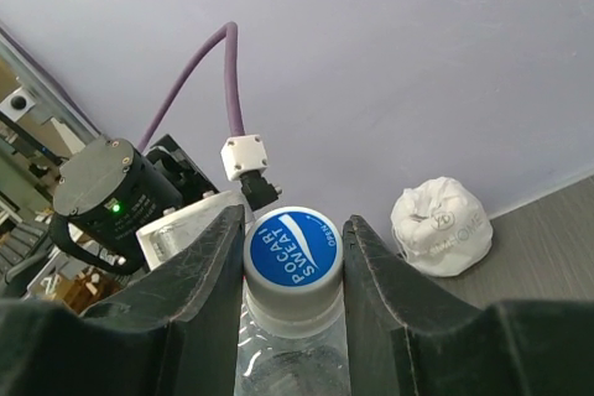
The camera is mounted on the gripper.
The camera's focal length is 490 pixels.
### Does the white cap seen at 292,244 stretch wider than 3 cm? Return a boolean.
false

### What's the end-to-end length of the white cap seen at 292,244 (cm)?
My estimate is 3.6 cm.

### So how far away from us is the white cap seen at 292,244 in this picture (cm)?
Maybe 12.8 cm.

